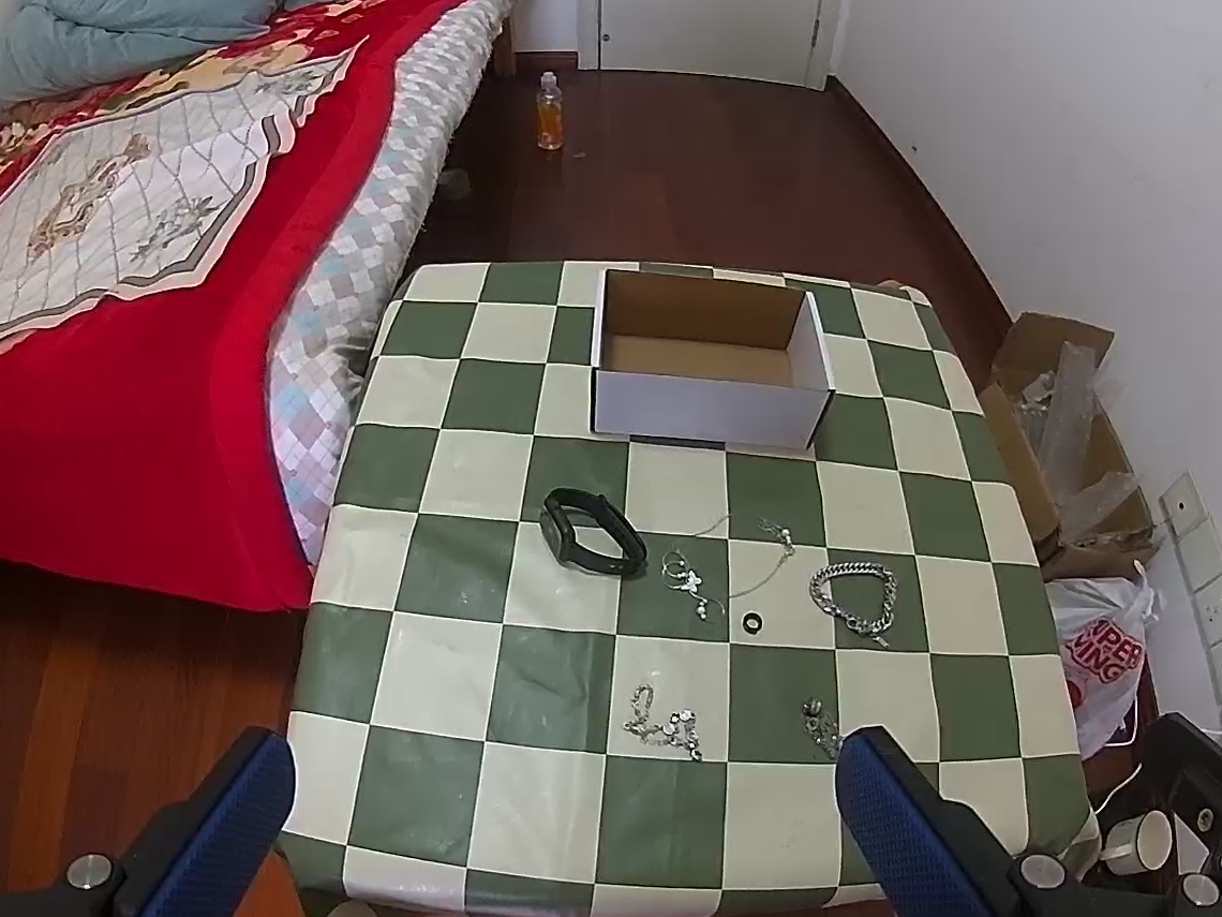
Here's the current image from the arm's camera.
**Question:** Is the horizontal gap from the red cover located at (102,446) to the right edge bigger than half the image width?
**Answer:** Yes.

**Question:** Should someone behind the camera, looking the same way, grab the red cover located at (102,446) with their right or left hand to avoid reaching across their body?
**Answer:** Left.

